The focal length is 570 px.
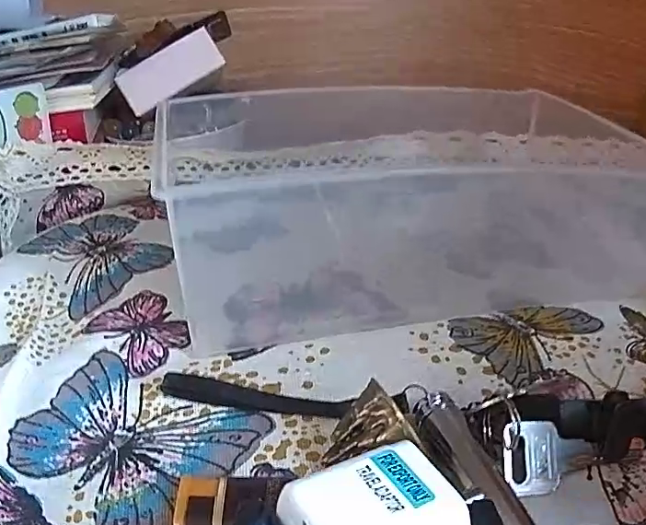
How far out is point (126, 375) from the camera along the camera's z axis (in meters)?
0.213

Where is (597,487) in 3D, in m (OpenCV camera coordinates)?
(0.092, 0.072, 0.161)

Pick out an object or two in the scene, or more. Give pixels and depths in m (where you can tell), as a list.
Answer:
- brown lighter (212, 511): 0.147 m
- clear plastic bin (416, 203)
- butterfly cloth (74, 425): 0.190 m

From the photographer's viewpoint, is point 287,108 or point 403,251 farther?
point 287,108

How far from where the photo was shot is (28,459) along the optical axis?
17.0 centimetres

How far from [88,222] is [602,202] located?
0.278 m

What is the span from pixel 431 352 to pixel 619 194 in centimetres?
11.5

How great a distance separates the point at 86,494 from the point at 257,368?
0.081m

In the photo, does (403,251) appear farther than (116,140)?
No

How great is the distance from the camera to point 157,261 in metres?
0.288

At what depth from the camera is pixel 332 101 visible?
34.7 centimetres

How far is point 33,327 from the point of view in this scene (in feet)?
0.817

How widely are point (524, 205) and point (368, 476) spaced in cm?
16.4

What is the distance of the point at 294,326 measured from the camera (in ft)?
0.741

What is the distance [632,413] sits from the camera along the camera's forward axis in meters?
0.172

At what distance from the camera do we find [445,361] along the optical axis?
0.220 metres

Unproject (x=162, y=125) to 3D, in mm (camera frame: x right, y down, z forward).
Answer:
(-77, -68, 262)

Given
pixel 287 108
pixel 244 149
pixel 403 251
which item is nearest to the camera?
pixel 403 251
